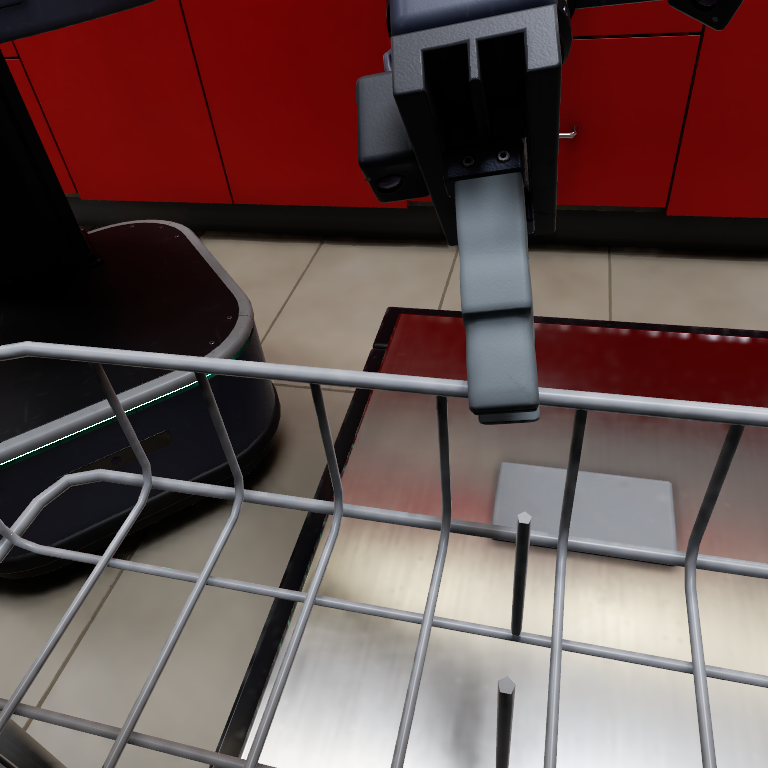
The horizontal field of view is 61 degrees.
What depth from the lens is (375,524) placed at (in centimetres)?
69.8

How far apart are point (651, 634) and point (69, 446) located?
0.638 m

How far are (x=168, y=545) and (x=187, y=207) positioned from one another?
0.944 metres

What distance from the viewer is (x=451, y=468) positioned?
74.3cm

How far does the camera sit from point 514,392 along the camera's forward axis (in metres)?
0.194

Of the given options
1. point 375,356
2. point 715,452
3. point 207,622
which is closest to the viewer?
point 715,452

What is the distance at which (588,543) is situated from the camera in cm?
24.9

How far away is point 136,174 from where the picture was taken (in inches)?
57.68

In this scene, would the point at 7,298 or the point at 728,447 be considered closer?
the point at 728,447

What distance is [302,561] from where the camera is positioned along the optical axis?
69.3 cm

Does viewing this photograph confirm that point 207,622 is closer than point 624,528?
No

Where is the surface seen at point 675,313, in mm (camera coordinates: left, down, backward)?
(-527, -127, -1178)

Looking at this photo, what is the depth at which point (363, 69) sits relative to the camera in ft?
3.916

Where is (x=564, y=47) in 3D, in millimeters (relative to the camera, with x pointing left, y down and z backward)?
(-65, -121, -234)

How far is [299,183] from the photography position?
1.381 meters

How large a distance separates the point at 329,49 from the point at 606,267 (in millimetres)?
674

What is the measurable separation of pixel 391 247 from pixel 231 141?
15.78 inches

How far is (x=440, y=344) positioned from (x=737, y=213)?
0.697 m

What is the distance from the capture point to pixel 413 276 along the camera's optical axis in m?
1.353

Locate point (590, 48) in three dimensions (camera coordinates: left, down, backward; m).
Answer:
(-0.343, -0.557, -1.083)

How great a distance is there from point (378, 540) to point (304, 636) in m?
0.122

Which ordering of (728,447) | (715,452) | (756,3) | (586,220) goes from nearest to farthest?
(728,447) → (715,452) → (756,3) → (586,220)

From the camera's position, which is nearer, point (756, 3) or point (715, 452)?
point (715, 452)
